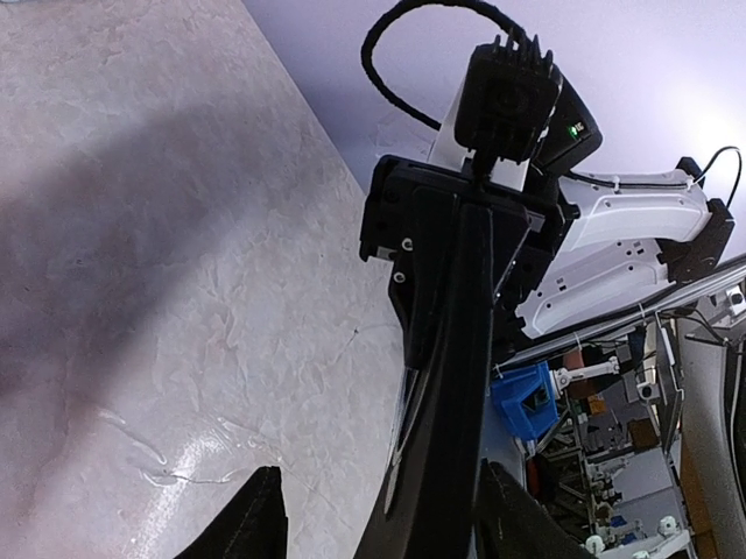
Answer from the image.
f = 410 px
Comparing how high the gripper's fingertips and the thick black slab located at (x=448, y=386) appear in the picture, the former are lower.
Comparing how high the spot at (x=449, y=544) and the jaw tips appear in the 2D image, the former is lower.
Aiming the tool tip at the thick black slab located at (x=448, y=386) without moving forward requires 1.6 cm to the right and 2.4 cm up.
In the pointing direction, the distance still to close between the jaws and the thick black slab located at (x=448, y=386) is 1.0 cm.
